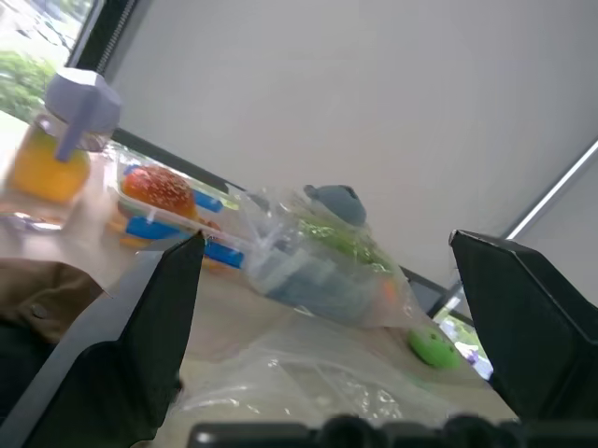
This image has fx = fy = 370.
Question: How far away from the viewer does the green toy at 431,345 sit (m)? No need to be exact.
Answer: around 0.63 metres

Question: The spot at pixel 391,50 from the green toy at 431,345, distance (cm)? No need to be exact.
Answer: around 58 centimetres

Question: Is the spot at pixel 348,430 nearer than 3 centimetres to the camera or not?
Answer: no

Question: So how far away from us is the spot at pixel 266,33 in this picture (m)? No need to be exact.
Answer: around 0.66 metres

